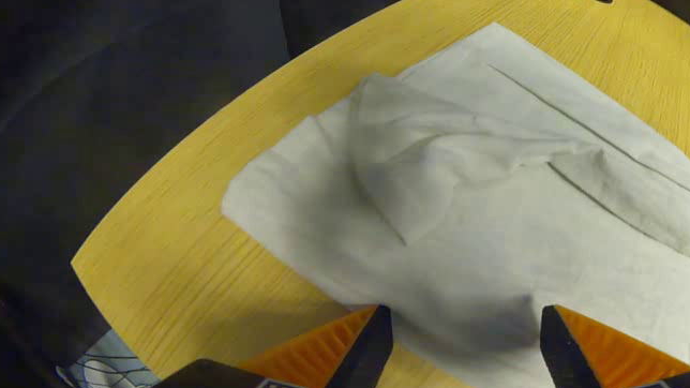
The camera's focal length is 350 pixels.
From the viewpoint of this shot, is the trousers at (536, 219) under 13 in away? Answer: yes
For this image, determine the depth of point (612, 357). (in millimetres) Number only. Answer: 72
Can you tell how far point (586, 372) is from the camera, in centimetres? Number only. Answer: 7.1
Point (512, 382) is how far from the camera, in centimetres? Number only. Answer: 12.1
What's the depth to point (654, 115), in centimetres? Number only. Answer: 18.3
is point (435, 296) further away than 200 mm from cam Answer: no
